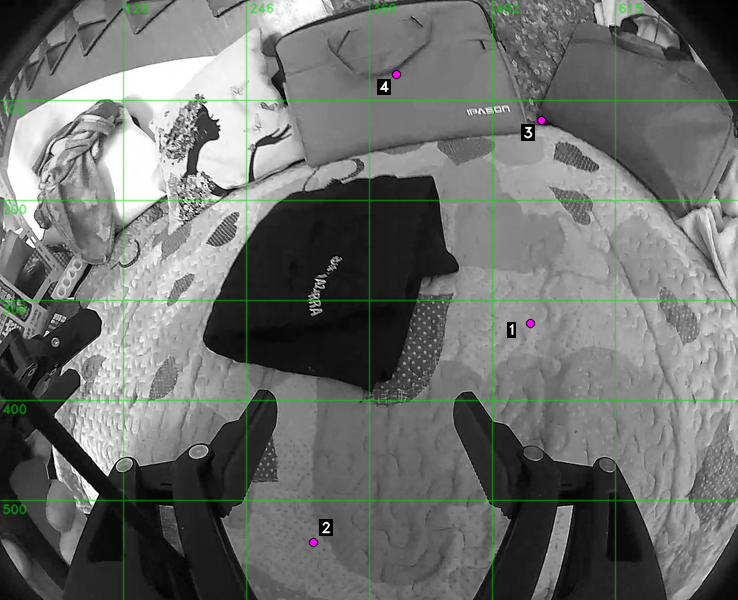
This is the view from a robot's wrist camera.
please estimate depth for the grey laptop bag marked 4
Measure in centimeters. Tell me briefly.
32.4 centimeters, roughly.
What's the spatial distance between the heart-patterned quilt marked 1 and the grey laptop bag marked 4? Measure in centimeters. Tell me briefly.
Somewhere around 42.0 centimeters.
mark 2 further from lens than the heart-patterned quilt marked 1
no
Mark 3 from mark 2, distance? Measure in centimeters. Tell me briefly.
About 67.1 centimeters apart.
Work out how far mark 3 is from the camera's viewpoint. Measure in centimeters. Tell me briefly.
36.2 centimeters.
